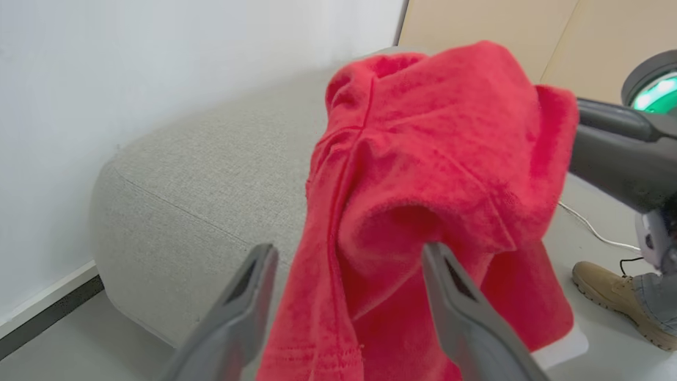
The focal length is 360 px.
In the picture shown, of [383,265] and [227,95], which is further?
[227,95]

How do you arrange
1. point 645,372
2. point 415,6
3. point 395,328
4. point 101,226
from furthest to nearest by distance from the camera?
1. point 415,6
2. point 645,372
3. point 101,226
4. point 395,328

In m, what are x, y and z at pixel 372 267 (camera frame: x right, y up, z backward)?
(0.012, -0.026, -0.121)

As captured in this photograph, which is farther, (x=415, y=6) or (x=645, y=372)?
(x=415, y=6)

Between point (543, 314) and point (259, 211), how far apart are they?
1.006 feet

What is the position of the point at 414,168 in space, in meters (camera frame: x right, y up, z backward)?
(0.024, 0.007, -0.114)

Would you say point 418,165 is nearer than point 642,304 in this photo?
Yes

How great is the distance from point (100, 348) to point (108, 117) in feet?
1.210

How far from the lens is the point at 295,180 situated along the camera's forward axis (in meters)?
0.424

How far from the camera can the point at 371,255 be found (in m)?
0.119

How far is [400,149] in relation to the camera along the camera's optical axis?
11.8 cm

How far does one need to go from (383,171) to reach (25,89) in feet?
1.718

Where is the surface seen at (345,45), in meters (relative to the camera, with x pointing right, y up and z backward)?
(0.021, 0.457, -1.179)

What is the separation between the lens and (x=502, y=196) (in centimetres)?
11.0

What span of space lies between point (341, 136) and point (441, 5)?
52.42 inches

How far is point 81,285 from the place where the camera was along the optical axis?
1.953 feet

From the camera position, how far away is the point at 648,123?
0.152m

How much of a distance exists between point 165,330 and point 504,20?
1.250 metres

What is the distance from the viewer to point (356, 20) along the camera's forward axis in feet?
3.877

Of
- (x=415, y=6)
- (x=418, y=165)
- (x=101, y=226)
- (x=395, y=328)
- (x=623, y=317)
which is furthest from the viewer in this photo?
(x=415, y=6)

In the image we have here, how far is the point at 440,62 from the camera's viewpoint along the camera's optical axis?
0.136 meters

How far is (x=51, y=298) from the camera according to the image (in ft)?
1.809

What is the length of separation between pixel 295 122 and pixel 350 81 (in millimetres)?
395
